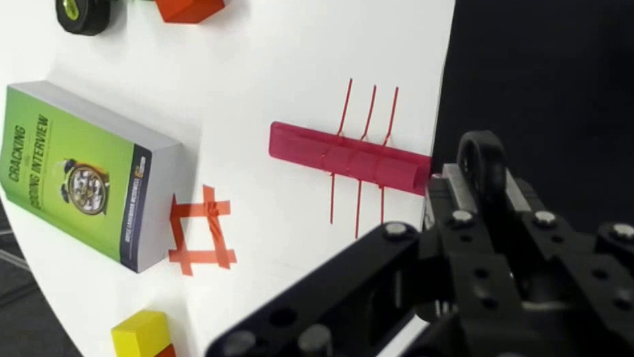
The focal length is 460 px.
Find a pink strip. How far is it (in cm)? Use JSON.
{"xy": [344, 156], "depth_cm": 48.8}
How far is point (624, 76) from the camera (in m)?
0.404
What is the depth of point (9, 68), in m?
0.678
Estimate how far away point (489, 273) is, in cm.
9.6
